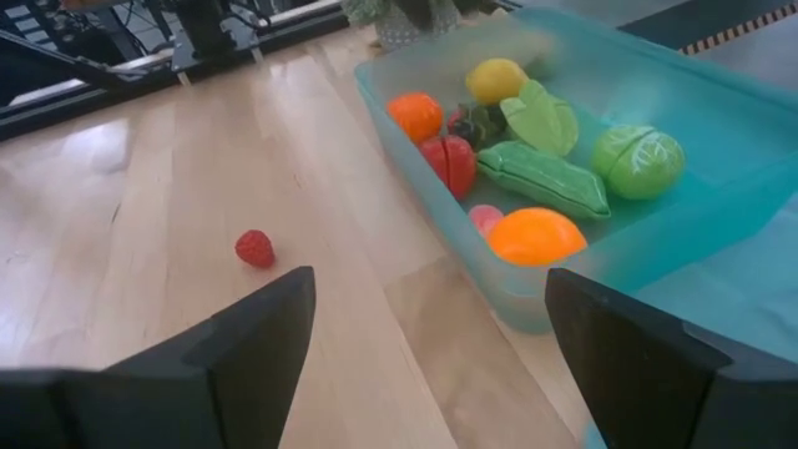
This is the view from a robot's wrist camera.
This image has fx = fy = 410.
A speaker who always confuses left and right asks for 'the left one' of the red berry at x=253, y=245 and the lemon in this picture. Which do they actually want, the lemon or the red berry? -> The lemon.
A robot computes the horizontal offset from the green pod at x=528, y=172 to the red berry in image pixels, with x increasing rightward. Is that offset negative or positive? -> Negative.
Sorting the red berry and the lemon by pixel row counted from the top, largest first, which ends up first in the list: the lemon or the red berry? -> The red berry.
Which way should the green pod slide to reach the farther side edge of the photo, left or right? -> Left.
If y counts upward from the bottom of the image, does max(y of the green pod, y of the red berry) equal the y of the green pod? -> Yes.
